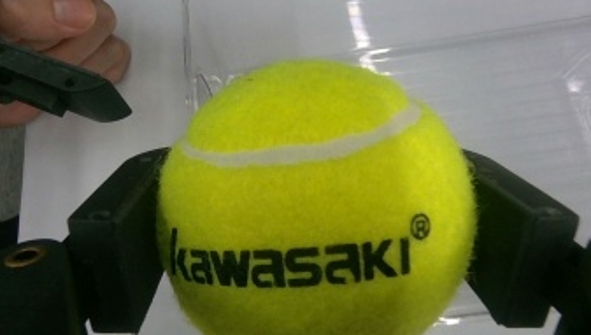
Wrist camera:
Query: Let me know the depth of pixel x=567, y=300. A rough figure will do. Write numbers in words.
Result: Three inches.
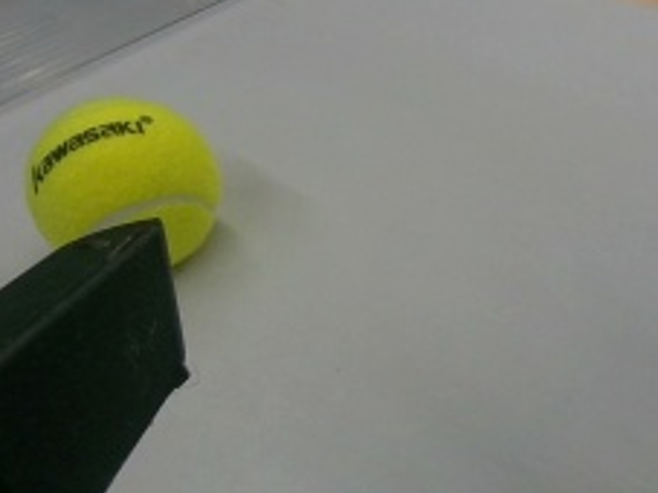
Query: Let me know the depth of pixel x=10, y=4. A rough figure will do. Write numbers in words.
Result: Twenty inches.
